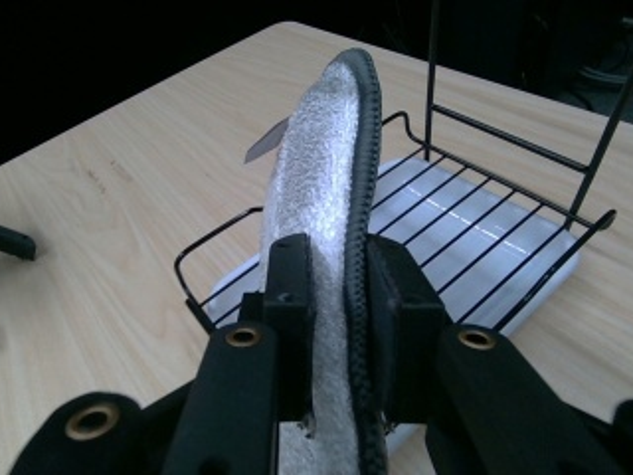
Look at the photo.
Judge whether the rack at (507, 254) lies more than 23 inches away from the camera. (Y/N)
N
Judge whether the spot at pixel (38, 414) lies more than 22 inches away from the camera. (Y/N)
N
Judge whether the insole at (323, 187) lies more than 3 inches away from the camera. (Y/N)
Y
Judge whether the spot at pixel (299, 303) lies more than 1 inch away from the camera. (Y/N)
Y
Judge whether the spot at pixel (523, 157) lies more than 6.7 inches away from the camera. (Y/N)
Y
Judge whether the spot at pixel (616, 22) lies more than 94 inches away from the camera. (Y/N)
N
